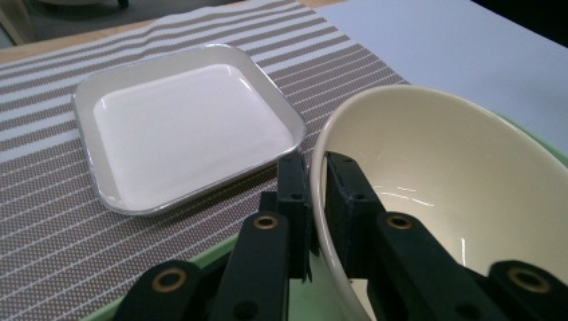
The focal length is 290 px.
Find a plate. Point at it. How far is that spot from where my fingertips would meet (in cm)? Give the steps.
Where the fingertips would meet: at (310, 177), depth ≈ 11.2 cm
Plate: at (188, 119), depth ≈ 24.0 cm
Ahead = object depth − fingertip depth = 24.0 − 11.2 = 12.8 cm
Right of the fingertips ≈ -8.9 cm
Down from the fingertips ≈ -4.0 cm
Straight-line distance = √(ahead² + right² + down²) = √(12.8² + (-8.9)² + (-4.0)²) = 16.1 cm
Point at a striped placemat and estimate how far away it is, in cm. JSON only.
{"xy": [78, 249], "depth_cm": 16.9}
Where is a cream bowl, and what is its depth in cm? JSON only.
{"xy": [458, 170], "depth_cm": 13.0}
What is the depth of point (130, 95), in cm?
25.2
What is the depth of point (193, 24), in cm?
33.8
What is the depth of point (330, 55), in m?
0.319
